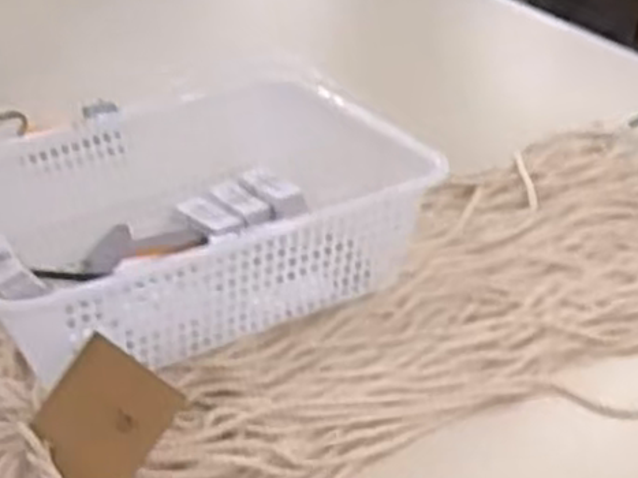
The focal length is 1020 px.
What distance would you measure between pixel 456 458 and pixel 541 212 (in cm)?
33.4

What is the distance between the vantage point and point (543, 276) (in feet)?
3.310

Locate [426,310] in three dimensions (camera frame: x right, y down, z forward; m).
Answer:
(0.101, 0.068, 0.970)

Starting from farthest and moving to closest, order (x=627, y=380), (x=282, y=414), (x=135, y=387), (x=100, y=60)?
(x=100, y=60) > (x=627, y=380) > (x=282, y=414) > (x=135, y=387)

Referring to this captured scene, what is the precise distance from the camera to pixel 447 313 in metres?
0.969

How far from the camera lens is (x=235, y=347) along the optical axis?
907 mm

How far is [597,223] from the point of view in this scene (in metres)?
1.091

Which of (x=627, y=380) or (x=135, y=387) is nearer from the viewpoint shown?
(x=135, y=387)

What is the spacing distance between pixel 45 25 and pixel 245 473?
49.01 inches

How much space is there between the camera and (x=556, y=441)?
88.8 cm

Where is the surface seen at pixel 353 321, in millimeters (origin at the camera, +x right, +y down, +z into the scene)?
(31, 77, 948)

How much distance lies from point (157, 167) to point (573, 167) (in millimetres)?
506

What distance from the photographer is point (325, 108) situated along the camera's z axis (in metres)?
1.065

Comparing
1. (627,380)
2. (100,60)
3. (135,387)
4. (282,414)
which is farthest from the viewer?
(100,60)

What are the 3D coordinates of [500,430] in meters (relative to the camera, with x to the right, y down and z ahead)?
(0.158, 0.167, 0.889)

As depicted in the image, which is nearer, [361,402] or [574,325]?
[361,402]

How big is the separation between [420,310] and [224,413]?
23.0cm

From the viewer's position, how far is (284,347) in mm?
915

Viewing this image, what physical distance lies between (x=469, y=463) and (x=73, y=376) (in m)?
0.343

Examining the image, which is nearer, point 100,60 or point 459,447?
point 459,447

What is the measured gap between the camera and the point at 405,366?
35.84 inches

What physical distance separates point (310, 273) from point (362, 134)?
0.178 metres

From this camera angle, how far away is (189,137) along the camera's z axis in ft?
4.496
